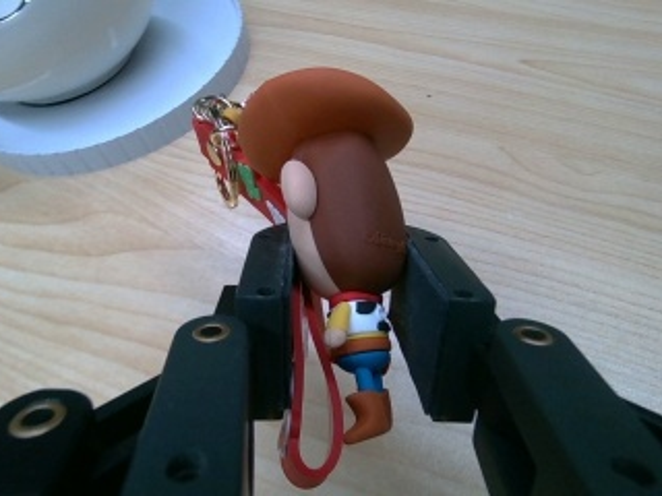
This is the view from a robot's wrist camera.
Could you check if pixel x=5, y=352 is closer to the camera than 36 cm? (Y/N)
Y
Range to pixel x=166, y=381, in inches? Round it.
Roughly 2 in.
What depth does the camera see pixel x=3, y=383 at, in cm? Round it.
16 cm or so.
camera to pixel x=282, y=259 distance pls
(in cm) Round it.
About 9 cm.
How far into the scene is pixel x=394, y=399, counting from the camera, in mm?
Pixel x=394, y=399 sits about 147 mm away.
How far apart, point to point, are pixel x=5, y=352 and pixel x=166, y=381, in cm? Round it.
About 15 cm apart.
